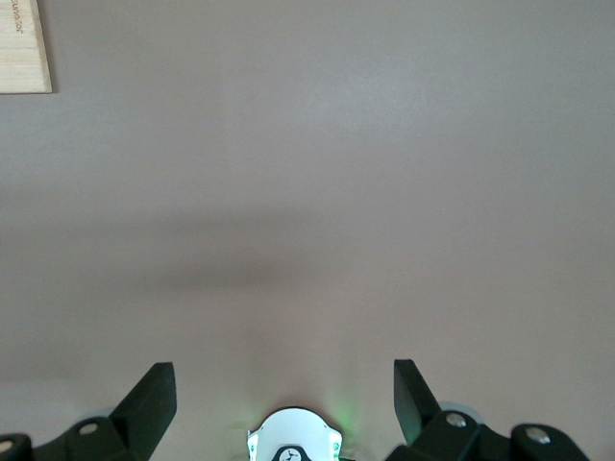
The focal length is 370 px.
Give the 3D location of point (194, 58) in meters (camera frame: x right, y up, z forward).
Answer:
(-0.183, 0.276, 0.585)

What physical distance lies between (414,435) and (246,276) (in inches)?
22.50

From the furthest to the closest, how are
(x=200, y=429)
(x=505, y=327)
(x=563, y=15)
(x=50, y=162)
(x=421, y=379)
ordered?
(x=200, y=429) → (x=505, y=327) → (x=50, y=162) → (x=563, y=15) → (x=421, y=379)

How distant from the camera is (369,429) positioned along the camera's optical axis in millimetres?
750

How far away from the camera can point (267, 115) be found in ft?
1.99

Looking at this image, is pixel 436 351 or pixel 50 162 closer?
pixel 50 162

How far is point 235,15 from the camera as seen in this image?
1.871 feet

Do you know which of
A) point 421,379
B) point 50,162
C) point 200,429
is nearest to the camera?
point 421,379

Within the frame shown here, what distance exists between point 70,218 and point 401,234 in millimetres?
581

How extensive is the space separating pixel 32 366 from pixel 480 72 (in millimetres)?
975

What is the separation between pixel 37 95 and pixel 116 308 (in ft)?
1.26

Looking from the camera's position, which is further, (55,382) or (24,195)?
(55,382)

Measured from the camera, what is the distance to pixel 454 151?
2.026ft

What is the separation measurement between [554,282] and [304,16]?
63.1 centimetres

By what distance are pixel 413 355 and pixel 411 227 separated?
254 mm

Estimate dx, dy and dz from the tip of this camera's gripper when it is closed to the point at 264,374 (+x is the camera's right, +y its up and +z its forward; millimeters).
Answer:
(-77, -216, 557)

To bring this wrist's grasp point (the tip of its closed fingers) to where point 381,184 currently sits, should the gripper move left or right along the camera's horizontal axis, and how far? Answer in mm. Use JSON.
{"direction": "right", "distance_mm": 133}

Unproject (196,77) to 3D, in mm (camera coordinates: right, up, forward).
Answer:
(-182, 248, 592)

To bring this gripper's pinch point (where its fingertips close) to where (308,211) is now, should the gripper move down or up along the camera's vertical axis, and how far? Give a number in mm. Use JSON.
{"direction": "up", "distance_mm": 95}

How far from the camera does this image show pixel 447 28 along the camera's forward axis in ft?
1.88

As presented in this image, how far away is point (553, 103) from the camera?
599 millimetres

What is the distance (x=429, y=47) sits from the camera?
57.9 cm

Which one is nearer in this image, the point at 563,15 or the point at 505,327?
the point at 563,15

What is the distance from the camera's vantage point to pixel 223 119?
23.91 inches

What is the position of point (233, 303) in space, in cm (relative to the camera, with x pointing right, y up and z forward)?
(-14.2, -13.3, 68.6)

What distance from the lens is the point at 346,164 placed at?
0.62 meters

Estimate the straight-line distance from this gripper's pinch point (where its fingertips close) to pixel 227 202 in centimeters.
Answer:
50.7
